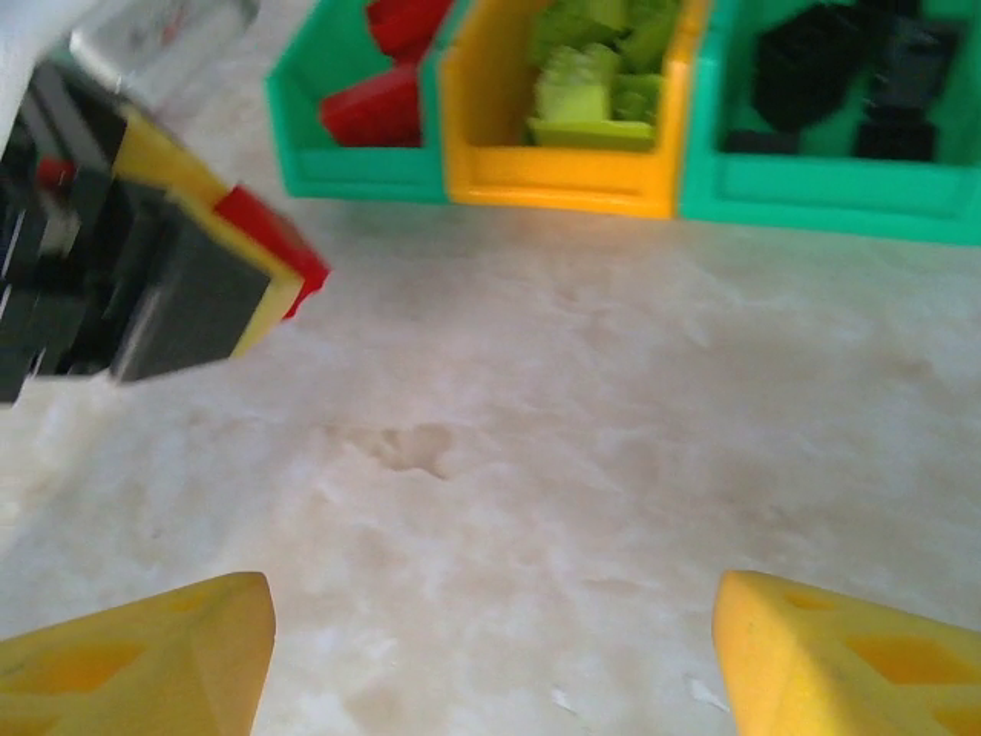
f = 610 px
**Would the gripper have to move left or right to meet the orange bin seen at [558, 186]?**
right

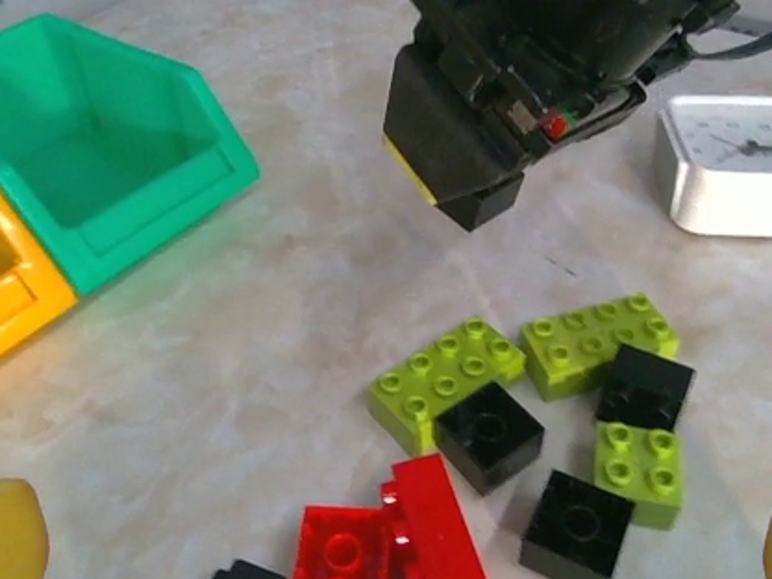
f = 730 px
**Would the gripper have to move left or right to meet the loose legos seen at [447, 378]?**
right

